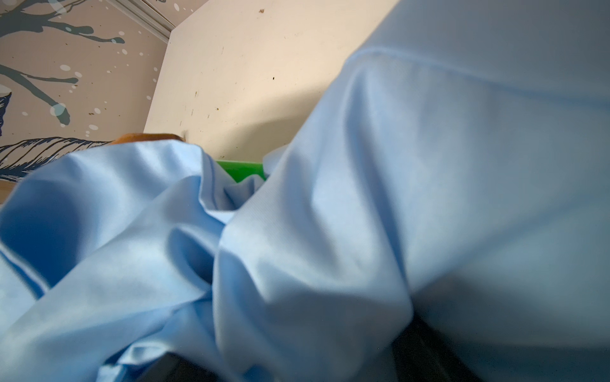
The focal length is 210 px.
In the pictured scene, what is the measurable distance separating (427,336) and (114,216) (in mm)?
140

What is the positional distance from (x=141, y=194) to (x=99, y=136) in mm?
609

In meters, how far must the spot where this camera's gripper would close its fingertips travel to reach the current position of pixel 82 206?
0.113

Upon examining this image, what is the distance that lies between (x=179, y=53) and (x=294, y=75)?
0.412 meters

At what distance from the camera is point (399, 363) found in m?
0.070

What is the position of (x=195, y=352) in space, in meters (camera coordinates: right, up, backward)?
(-0.032, -0.044, -0.062)

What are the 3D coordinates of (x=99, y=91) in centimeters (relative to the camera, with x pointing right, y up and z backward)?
(-50.0, 21.9, -51.6)

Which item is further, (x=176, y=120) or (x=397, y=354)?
(x=176, y=120)

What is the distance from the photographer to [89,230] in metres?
0.101

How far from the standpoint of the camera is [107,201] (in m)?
0.101

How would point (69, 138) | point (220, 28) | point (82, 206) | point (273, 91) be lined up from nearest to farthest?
point (82, 206) < point (273, 91) < point (220, 28) < point (69, 138)

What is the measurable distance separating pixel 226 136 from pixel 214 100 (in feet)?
0.279

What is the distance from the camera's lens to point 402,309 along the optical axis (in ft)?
0.211

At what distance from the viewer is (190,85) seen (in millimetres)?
421

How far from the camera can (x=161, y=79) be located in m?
0.535

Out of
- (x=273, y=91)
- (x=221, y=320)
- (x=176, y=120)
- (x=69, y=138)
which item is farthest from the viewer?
(x=69, y=138)

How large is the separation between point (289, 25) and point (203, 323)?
1.038 ft

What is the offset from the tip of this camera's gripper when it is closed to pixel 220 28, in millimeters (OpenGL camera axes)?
(-158, 325, -298)

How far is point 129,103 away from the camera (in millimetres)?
561

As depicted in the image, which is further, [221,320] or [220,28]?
[220,28]

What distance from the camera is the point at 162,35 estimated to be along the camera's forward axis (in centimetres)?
59.8

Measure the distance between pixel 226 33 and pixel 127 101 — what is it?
14.83 inches

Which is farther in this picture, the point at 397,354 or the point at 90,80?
the point at 90,80

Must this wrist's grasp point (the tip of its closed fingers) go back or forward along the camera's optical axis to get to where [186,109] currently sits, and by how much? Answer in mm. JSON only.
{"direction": "forward", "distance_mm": 313}

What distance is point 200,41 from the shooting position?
0.439 metres

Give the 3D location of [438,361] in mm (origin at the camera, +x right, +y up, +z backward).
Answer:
(39, -47, -62)

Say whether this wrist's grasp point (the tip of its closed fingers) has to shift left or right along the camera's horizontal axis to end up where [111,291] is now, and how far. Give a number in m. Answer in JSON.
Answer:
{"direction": "left", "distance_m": 0.063}
